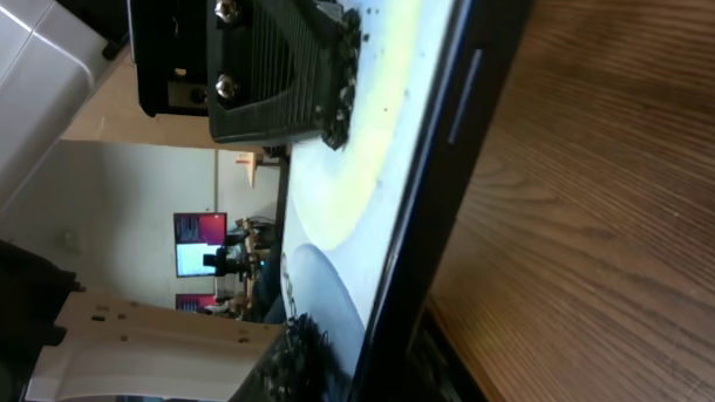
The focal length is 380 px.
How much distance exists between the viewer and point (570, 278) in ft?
0.909

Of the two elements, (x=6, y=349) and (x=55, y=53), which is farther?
(x=6, y=349)

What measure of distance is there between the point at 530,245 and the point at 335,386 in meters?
0.279

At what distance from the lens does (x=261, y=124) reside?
85mm

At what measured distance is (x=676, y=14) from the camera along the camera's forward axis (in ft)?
0.699

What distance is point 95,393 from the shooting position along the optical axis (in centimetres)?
25.8

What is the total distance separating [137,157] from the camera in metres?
3.548

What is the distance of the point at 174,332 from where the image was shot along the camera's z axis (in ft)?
0.929

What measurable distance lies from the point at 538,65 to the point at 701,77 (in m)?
0.116

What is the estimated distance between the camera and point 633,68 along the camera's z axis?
0.771ft

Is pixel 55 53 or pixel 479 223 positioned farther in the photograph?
pixel 479 223

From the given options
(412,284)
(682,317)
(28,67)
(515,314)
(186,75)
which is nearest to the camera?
(412,284)

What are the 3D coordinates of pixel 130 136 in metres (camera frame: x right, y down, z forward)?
(-0.430, -0.122, 0.710)

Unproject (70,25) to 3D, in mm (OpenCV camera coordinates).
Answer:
(-127, -78, 166)

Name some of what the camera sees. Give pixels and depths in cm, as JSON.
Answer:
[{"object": "screen", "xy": [385, 182], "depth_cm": 5.8}]

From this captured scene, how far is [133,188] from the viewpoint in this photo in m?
3.580

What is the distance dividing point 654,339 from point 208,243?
3.055 m

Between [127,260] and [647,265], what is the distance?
13.892 feet
